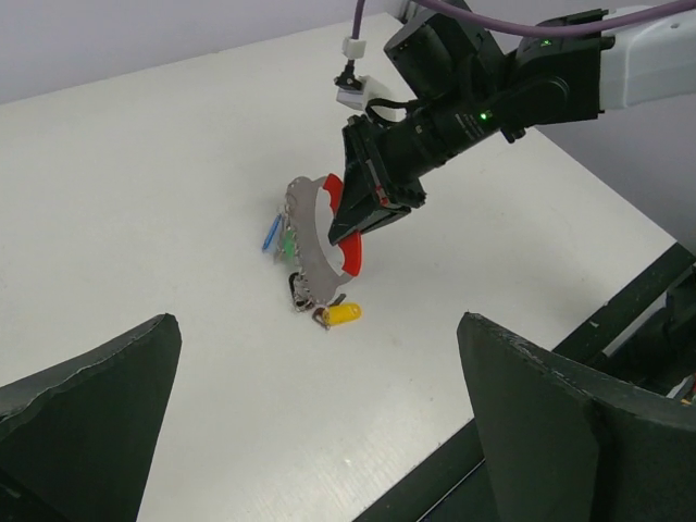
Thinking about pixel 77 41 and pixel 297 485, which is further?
pixel 77 41

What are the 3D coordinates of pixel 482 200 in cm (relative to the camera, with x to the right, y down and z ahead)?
(19.8, -8.9, 70.8)

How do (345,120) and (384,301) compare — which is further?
(345,120)

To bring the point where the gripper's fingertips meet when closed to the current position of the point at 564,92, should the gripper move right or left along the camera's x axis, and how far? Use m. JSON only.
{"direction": "right", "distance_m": 0.166}

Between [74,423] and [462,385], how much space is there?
0.489 meters

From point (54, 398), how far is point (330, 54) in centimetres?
89.0

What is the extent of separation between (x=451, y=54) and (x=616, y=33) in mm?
115

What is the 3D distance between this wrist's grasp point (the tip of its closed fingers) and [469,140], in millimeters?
309

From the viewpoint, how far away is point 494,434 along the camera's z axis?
12.2cm

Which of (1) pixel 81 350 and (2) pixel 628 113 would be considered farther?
(2) pixel 628 113

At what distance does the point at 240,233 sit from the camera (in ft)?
1.958

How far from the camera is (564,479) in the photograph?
0.284 ft

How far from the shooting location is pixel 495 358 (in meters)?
0.122

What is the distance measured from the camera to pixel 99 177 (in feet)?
2.001

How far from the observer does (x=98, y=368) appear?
94 millimetres

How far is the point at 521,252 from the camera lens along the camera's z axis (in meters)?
0.659

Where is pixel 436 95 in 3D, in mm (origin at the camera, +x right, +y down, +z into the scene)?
(75, -141, 407)

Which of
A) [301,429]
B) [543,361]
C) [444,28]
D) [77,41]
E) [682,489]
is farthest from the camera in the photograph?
[77,41]

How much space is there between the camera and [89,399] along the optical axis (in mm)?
89

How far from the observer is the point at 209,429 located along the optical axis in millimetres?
451

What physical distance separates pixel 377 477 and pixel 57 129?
0.624 metres

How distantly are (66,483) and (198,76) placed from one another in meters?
0.795

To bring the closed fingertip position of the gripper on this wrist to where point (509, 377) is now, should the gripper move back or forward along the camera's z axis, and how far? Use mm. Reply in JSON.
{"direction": "back", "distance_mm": 37}

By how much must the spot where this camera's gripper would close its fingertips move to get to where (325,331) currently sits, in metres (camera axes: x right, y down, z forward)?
(-0.018, 0.060, 0.387)

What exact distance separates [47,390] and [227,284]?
0.477m

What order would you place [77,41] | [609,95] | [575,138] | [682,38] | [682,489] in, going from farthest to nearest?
[575,138], [77,41], [609,95], [682,38], [682,489]

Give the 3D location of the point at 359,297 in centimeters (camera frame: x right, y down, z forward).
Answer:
(1.3, 4.4, 57.1)
